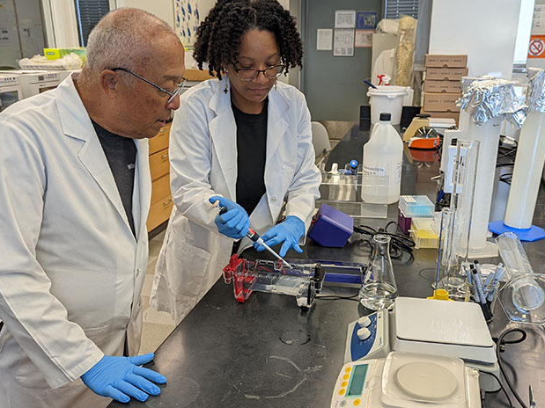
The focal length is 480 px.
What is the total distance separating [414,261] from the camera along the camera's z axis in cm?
145

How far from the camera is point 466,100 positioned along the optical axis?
1.40m

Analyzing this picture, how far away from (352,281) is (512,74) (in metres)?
3.15

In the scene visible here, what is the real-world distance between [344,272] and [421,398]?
633 millimetres

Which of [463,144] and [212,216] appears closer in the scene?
[463,144]

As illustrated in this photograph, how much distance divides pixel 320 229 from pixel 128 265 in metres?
0.62

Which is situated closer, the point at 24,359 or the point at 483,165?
the point at 24,359

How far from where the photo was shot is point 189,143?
160 centimetres

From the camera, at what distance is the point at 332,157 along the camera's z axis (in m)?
2.83

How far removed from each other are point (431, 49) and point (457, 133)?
6.27 feet

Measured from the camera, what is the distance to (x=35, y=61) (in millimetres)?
3217

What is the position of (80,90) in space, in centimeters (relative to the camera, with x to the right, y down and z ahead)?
(-45, -27, 116)

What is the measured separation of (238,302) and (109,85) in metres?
0.60

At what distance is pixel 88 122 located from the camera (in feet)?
3.74

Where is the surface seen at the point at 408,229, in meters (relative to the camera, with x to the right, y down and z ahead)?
(0.48, 0.09, 1.66)

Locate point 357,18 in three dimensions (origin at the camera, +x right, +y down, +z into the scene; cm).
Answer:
(121, -266, 676)

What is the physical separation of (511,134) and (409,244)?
2.06 m

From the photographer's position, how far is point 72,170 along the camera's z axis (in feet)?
3.59

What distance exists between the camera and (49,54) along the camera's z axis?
10.8ft

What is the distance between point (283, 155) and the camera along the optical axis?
67.7 inches

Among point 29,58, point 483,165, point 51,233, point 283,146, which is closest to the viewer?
point 51,233

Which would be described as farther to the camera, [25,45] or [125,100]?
[25,45]

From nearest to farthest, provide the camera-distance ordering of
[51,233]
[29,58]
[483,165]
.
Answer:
[51,233] < [483,165] < [29,58]
